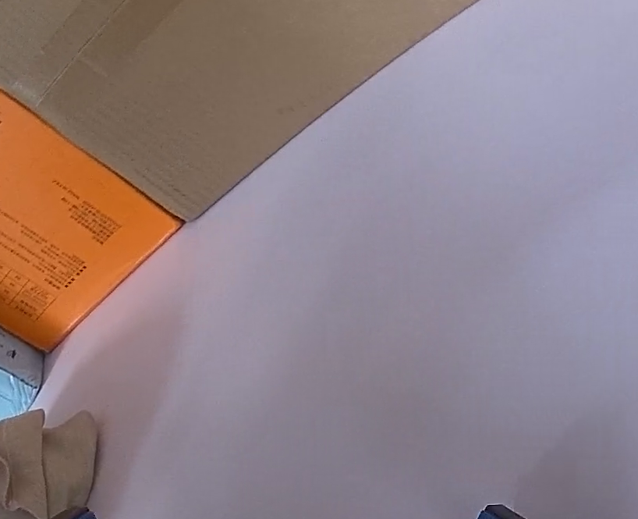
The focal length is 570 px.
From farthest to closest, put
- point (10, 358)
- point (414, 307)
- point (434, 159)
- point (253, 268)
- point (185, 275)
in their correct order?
point (10, 358), point (185, 275), point (253, 268), point (434, 159), point (414, 307)

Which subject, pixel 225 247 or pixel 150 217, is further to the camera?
pixel 150 217

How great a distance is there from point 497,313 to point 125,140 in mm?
273

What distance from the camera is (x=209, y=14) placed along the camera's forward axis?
0.325 meters

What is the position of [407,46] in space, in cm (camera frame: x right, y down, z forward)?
(5.7, -13.7, 35.4)

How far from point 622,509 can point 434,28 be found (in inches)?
11.97

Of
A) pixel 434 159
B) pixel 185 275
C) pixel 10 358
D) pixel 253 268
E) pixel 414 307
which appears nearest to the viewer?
pixel 414 307

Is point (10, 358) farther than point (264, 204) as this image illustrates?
Yes

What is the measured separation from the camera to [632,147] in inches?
7.77

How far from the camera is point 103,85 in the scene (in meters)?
0.341

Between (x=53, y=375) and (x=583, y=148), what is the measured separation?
1.424 ft

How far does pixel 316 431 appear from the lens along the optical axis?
0.221 metres

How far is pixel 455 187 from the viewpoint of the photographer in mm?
251

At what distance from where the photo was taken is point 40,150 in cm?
37.3

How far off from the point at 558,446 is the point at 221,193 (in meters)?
0.305

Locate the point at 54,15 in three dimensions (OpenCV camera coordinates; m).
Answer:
(-0.153, -0.155, 0.306)

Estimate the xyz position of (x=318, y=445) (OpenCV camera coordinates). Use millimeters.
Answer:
(0, 70, 215)

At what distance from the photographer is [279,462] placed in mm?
223

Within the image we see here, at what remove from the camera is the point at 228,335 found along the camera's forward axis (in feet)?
0.991

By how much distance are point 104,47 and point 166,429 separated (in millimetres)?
230

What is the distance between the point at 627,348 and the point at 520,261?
57 millimetres

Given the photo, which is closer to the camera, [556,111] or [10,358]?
[556,111]

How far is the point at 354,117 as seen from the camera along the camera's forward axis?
34.9 centimetres
